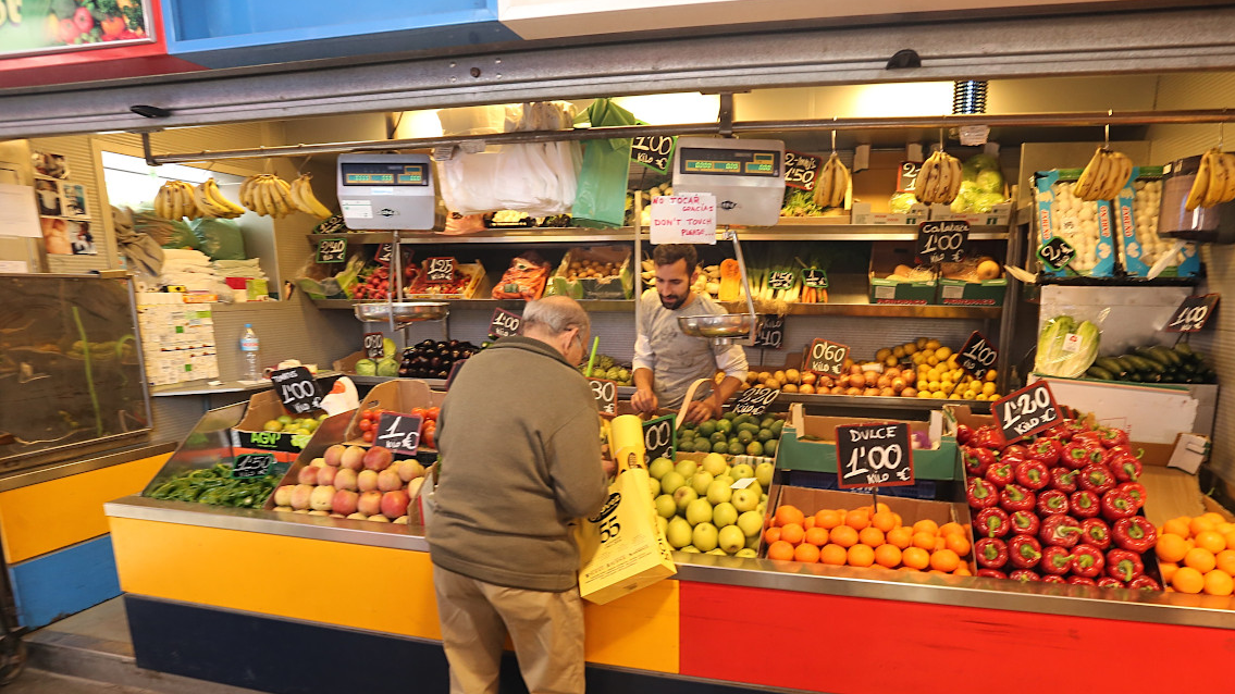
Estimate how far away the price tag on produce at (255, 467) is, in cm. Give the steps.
Edges: (233, 464), (273, 461)
Physical span ≈ 20.8 cm
Span in pixels = √((273 - 233)² + (464 - 461)²) = 40 px
Focal length ≈ 710 px
Distance from the camera = focal length × physical span / span in pixels = 710 × 20.8 / 40 = 369.2 cm
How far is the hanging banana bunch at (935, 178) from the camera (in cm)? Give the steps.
Edges: (938, 150), (937, 204)
Physical span ≈ 25.1 cm
Span in pixels = √((938 - 937)² + (204 - 150)²) = 54 px
Distance from the camera = focal length × physical span / span in pixels = 710 × 25.1 / 54 = 330.0 cm
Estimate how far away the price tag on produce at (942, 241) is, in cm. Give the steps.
Edges: (916, 240), (966, 240)
Physical span ≈ 34.2 cm
Span in pixels = 966 - 916 = 50 px
Distance from the camera = focal length × physical span / span in pixels = 710 × 34.2 / 50 = 485.6 cm
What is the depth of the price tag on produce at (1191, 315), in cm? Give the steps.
Edges: (1163, 330), (1219, 295)
Physical span ≈ 34.6 cm
Span in pixels = √((1219 - 1163)² + (330 - 295)²) = 66 px
Distance from the camera = focal length × physical span / span in pixels = 710 × 34.6 / 66 = 372.2 cm
